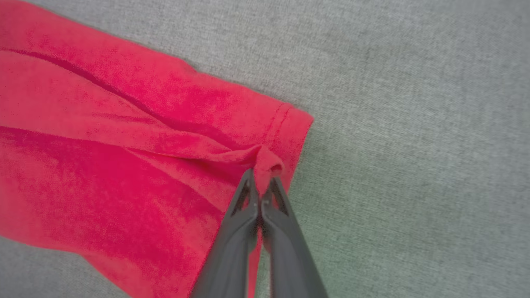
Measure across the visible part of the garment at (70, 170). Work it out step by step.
Actual size ~ 13.1 cm
Edges: (39, 246), (124, 40)
Size in the image = sqrt((124 - 39)**2 + (246 - 40)**2) = 223 px
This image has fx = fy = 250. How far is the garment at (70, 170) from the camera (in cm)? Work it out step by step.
Distance = focal length * actual size / size in the image = 250 * 13.1 / 223 = 14.7 cm
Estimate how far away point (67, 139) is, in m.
0.147
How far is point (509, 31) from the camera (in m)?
0.141
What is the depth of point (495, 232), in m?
0.130
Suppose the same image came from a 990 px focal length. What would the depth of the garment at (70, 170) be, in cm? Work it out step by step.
Distance = focal length * actual size / size in the image = 990 * 13.1 / 223 = 58.2 cm
